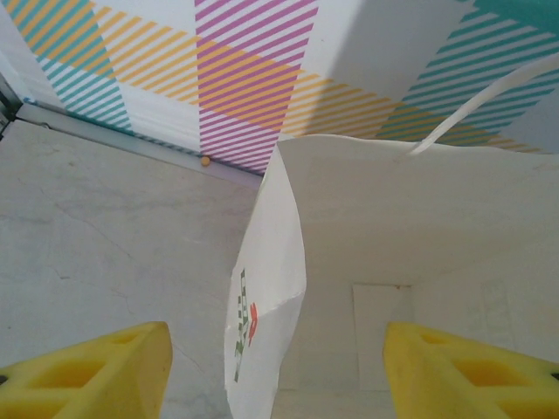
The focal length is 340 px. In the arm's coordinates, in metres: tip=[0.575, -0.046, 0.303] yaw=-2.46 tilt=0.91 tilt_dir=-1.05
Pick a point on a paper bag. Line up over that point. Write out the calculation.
Paper bag: pixel (393, 201)
Spot straight below the gripper: (221, 362)
Gap right in the picture ≈ 0.081 m
Gap up in the picture ≈ 0.079 m
Picture right, in the arm's axes = (cos(yaw), sin(yaw)) = (cos(-2.46), sin(-2.46)) = (-0.777, -0.630)
Picture up, in the arm's axes = (-sin(yaw), cos(yaw)) = (0.630, -0.777)
Move = gap right · picture right + gap up · picture up = 0.081 · (-0.777, -0.630) + 0.079 · (0.630, -0.777) = (-0.013, -0.112) m
Target = tip + move = (0.575, -0.046) + (-0.013, -0.112) = (0.562, -0.158) m
Distance to move = √((-0.013)² + (-0.112)²) = 0.113 m
Lined up to begin with (within 0.02 m)? 0.113 ≥ 0.02, so no
